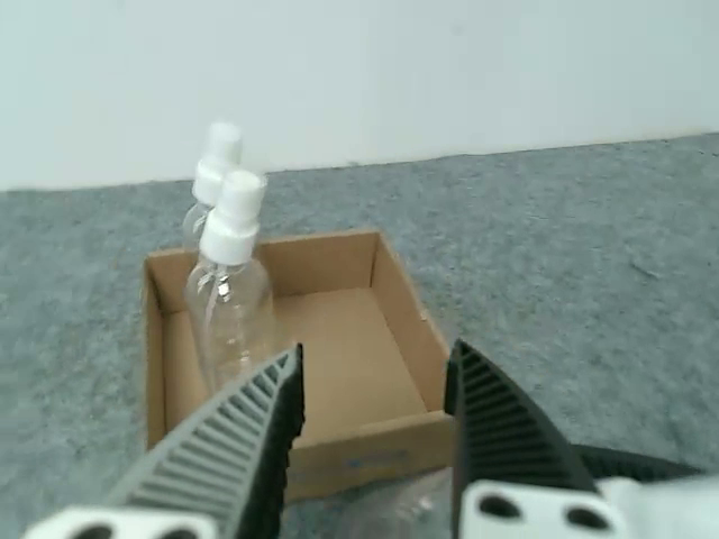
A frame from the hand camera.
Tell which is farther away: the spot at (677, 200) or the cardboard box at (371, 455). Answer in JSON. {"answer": "spot at (677, 200)"}
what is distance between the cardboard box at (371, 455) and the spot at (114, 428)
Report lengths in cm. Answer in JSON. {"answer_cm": 13.4}
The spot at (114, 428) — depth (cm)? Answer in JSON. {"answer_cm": 26.2}
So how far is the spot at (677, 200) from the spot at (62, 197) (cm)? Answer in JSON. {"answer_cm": 52.8}
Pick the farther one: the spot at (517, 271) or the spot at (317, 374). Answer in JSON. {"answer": "spot at (517, 271)"}
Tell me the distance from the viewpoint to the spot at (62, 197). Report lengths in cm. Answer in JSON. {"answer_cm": 38.8}
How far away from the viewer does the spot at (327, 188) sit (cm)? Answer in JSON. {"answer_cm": 46.0}
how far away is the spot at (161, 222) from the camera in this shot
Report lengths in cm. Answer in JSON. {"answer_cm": 37.6}
